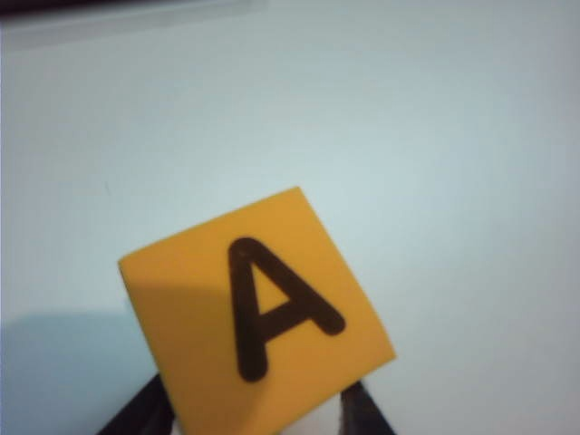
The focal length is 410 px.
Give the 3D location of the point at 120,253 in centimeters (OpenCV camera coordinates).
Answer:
(-7.8, 1.5, 18.0)

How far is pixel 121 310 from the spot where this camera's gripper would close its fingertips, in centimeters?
9.9

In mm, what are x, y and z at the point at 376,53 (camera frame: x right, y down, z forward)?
(49, -103, 257)

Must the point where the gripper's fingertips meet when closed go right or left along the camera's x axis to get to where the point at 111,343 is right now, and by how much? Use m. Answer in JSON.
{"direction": "left", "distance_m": 0.065}

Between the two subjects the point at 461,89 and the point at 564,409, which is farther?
the point at 461,89

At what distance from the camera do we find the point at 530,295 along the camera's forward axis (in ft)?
0.65

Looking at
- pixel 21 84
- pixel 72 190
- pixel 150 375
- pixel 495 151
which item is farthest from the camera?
pixel 495 151

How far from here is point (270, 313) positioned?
8.6 cm

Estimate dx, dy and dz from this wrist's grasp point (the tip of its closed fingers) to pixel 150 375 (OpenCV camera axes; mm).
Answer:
(-48, 24, 67)

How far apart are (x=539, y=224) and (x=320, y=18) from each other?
179 mm

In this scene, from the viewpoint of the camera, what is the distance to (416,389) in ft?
0.57

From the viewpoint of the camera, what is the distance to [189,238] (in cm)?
8.9

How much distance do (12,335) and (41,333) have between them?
0.01 metres

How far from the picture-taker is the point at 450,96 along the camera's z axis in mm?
250

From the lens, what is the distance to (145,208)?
0.19 meters

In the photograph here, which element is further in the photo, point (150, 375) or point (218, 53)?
point (218, 53)

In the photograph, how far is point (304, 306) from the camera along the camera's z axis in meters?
0.09

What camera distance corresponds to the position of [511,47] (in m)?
0.28

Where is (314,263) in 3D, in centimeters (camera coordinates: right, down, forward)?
(0.4, 1.0, 9.1)

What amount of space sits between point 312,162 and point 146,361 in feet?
0.40

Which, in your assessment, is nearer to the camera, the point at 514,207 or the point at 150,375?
the point at 150,375

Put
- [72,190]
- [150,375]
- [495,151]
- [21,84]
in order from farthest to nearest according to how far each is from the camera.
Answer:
[495,151] → [21,84] → [72,190] → [150,375]

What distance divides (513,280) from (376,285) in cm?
6.9

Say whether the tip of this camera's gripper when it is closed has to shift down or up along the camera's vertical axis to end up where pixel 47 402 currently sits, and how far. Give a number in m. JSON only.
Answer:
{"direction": "down", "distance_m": 0.031}

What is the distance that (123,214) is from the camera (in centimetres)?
18.8

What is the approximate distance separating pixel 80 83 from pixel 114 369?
14.6 cm

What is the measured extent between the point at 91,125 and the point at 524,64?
0.27 metres
